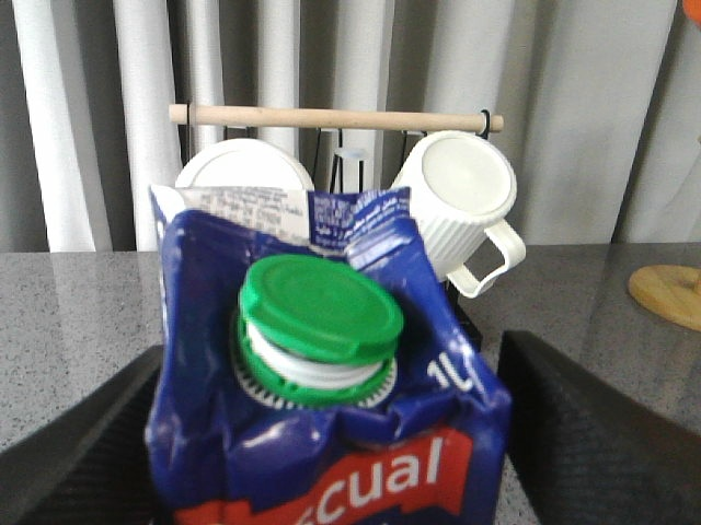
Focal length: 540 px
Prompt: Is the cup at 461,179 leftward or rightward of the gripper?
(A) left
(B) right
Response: B

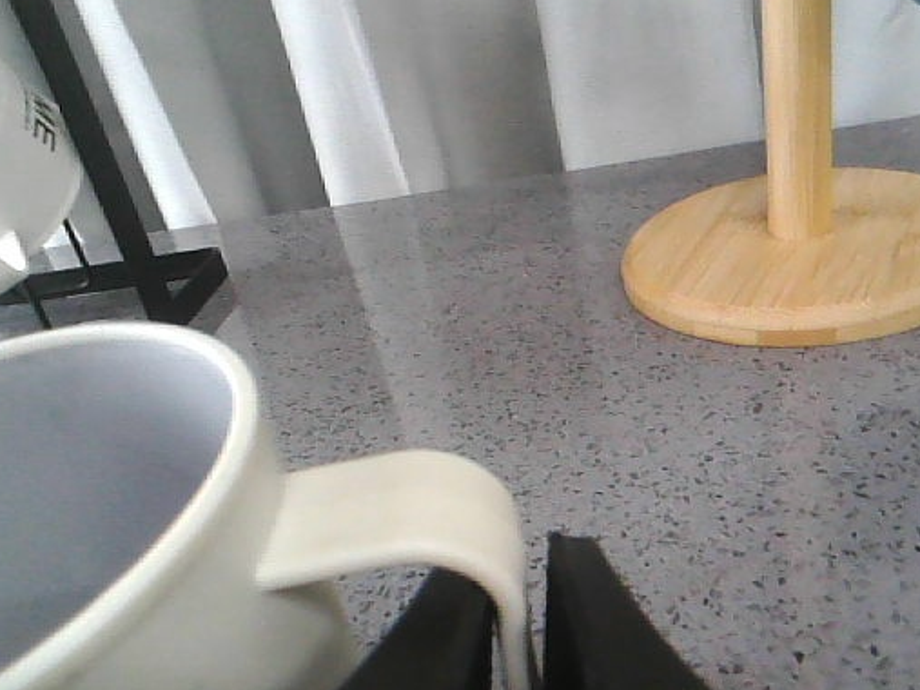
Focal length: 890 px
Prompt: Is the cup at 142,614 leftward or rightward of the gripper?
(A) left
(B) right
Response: A

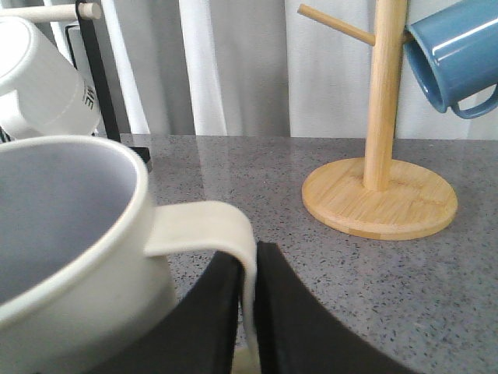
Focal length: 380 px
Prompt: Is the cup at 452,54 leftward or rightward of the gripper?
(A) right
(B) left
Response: A

